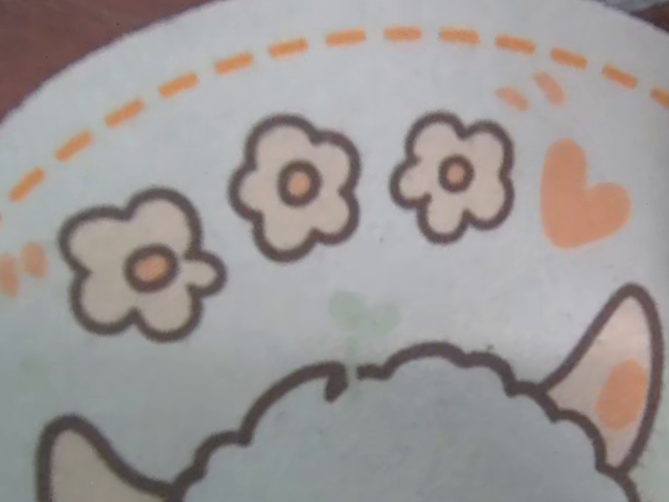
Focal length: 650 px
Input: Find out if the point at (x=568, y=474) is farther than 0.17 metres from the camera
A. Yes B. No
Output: B
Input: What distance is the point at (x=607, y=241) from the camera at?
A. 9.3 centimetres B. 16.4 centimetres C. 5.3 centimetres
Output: A
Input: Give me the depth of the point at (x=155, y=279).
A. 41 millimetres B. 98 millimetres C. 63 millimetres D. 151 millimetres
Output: B
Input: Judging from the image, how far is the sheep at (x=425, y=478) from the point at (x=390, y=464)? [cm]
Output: 0.6 centimetres
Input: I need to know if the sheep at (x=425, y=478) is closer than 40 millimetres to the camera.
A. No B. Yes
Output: A
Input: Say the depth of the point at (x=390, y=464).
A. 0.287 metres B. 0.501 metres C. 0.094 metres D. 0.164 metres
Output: C
